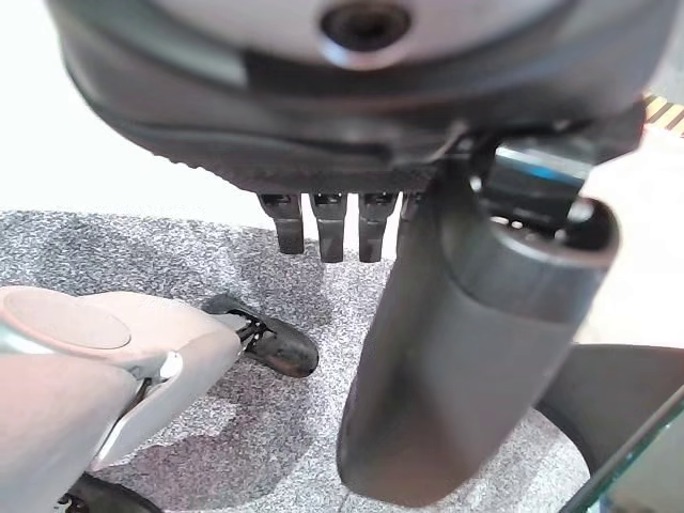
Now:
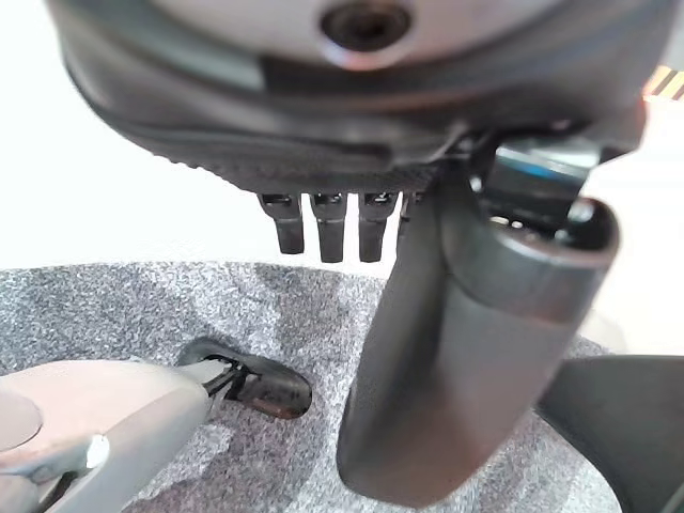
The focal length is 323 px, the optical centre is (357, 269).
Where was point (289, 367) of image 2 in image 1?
[300, 330]
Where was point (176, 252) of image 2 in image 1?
[206, 213]
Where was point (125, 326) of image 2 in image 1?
[152, 276]
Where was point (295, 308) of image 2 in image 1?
[310, 277]
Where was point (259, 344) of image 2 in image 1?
[274, 307]
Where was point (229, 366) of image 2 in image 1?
[249, 321]
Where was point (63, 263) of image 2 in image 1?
[97, 210]
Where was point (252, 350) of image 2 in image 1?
[268, 311]
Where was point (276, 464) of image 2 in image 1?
[280, 417]
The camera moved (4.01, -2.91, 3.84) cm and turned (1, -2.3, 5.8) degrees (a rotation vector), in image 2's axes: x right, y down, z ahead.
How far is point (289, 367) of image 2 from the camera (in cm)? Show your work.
Same point in image 1: (300, 330)
Lens distortion: small
With the camera's turn undone = (300, 330) rotated by (-1, 2.3, -5.8) degrees = (320, 340)
Disparity in x = 320 − 289 = 31 px
Pixels from centre = 320 − 357 = -37 px
Depth = (focal length × move right − pixels from centre × move ahead) / disparity = (323 × 4.01 − (-37) × 3.84) / 31 = (1295.23 − (-142.08)) / 31 = 1437.31 / 31 = 46.4 cm
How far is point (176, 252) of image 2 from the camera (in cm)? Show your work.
Same point in image 1: (206, 213)
Lens distortion: small
With the camera's turn undone = (206, 213) rotated by (-1, 2.3, -5.8) degrees = (217, 234)
Disparity in x = 217 − 176 = 41 px
Pixels from centre = 217 − 357 = -140 px
Depth = (focal length × move right − pixels from centre × move ahead) / disparity = (323 × 4.01 − (-140) × 3.84) / 41 = (1295.23 − (-537.6)) / 41 = 1832.83 / 41 = 44.7 cm
